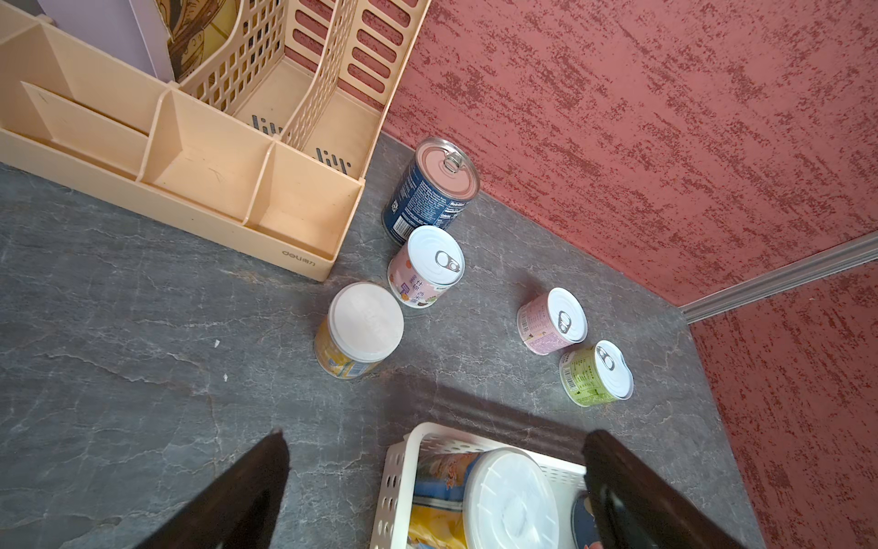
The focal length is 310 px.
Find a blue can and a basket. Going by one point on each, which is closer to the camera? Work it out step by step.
Blue can: pixel (437, 187), depth ≈ 33.4 cm
Basket: pixel (431, 439), depth ≈ 24.3 cm
Compare the depths: 24.3 < 33.4
Closer to the camera: basket
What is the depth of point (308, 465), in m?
0.261
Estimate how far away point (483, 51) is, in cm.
42.8
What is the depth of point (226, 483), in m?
0.073
